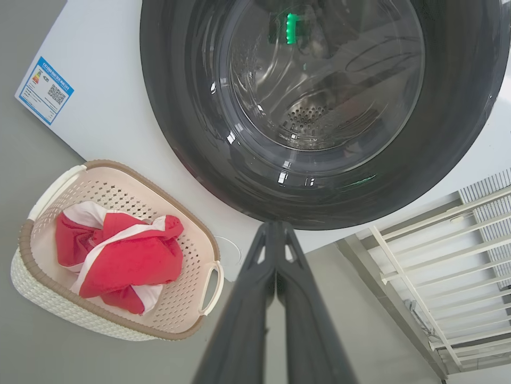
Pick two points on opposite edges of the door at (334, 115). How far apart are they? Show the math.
Physical size ≈ 47.7 cm
Edge pixels: (154, 115), (489, 115)
Size in the image = 489 − 154 = 335 px
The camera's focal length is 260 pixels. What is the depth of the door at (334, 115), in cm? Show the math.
Depth = focal length × physical size ÷ size in the image = 260 × 47.7 ÷ 335 = 37.0 cm
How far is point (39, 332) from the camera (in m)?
0.356
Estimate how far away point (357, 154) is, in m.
0.438
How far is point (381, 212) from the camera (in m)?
0.436
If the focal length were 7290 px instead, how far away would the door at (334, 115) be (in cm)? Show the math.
Depth = focal length × physical size ÷ size in the image = 7290 × 47.7 ÷ 335 = 1038.0 cm
